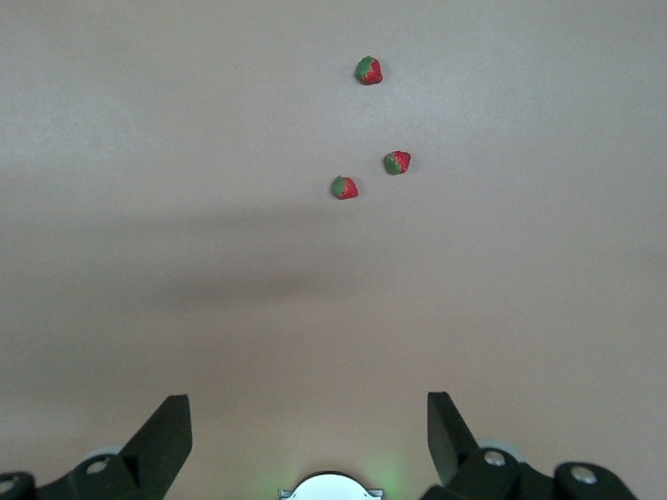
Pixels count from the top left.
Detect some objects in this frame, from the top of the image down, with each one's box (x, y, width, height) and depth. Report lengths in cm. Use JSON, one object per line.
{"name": "red strawberry", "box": [354, 56, 28, 29], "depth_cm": 52.4}
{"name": "red strawberry", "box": [384, 151, 27, 24], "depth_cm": 56.0}
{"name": "red strawberry", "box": [331, 176, 28, 24], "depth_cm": 57.5}

